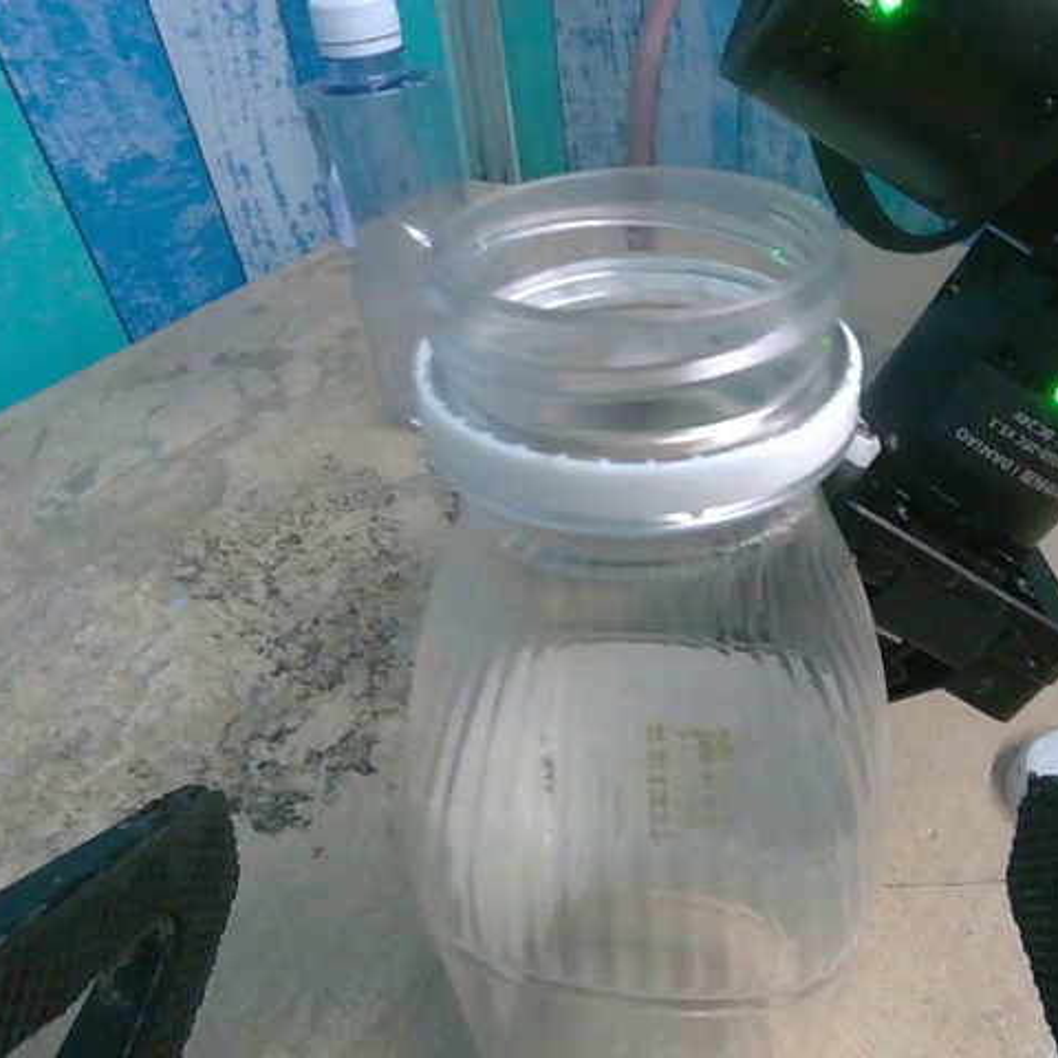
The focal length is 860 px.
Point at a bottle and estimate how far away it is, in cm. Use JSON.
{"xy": [378, 111], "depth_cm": 32.4}
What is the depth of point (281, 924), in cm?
23.2
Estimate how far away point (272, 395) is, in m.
0.457
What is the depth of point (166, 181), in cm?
52.7
